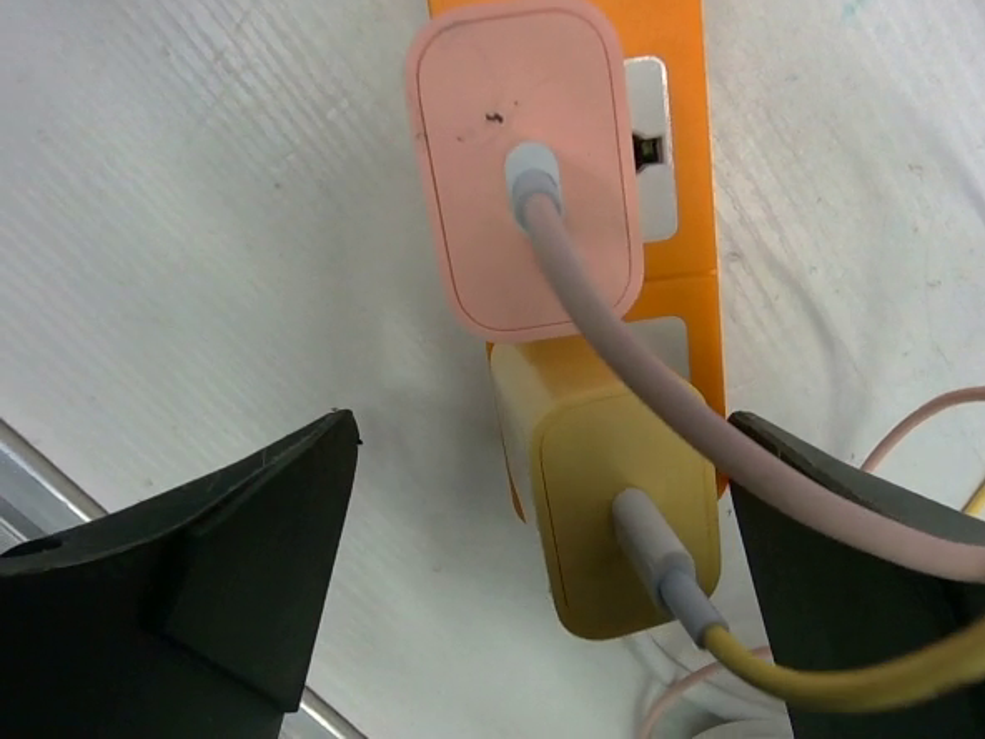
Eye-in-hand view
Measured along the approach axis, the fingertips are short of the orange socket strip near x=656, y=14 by 3.9 centimeters.
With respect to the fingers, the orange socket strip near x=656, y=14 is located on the right.
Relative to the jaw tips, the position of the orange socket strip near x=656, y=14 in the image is higher.
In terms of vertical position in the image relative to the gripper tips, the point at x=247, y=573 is further down.
